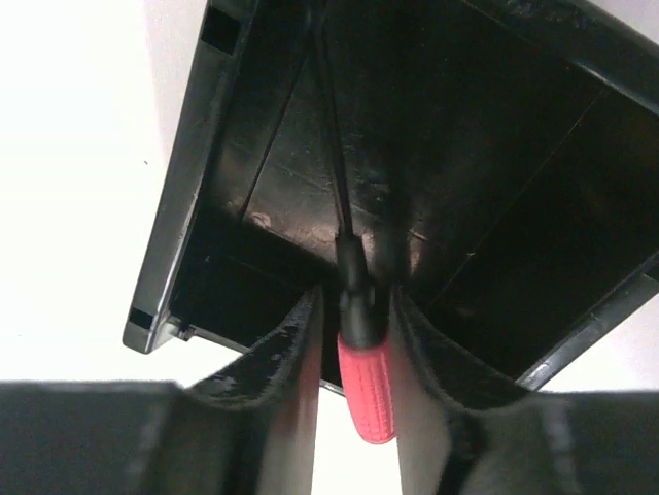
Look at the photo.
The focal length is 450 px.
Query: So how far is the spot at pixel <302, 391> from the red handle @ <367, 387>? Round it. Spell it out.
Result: eight centimetres
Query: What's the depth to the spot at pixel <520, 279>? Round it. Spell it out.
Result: fifteen centimetres
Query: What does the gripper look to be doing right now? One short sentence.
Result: It seems to be picking up or placing a thin screwdriver-like tool at a black tray.
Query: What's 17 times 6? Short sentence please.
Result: 17 times 6 is 102.
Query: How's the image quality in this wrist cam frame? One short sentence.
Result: It's a bit soft and low-res, with a blown-out bright background and blurry areas near the camera.
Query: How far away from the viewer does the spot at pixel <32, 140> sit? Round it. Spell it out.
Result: twenty-one centimetres
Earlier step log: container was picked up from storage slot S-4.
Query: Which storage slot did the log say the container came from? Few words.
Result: Slot S-4
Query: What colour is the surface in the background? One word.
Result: White
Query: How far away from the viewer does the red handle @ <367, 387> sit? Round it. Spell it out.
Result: sixteen centimetres
